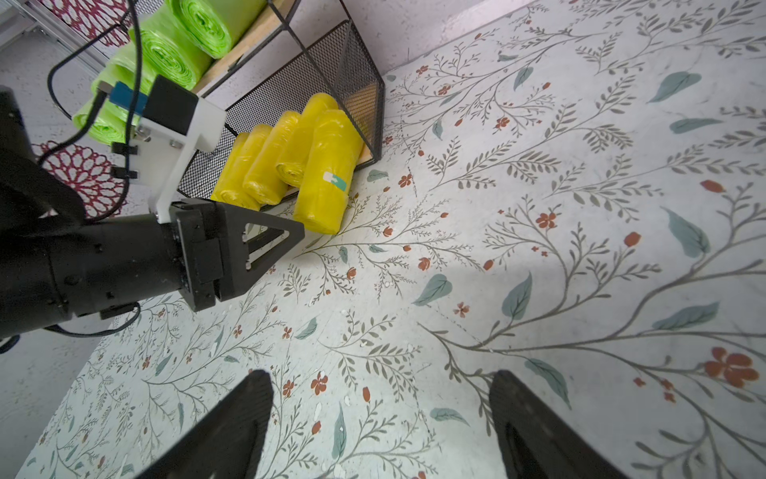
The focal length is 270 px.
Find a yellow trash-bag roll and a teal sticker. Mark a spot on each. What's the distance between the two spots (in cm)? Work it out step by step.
Yellow trash-bag roll: pixel (336, 147), depth: about 30.7 cm
Teal sticker: pixel (328, 177), depth: about 29.5 cm
Gap in the image plane: about 3.5 cm
Depth gap = 30.7 - 29.5 = 1.2 cm
Distance = sqrt(gap in the image plane^2 + depth gap^2) = sqrt(3.5^2 + 1.2^2) = 3.7 cm
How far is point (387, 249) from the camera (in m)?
0.26
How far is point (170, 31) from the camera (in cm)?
23.8
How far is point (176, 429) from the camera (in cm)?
28.9
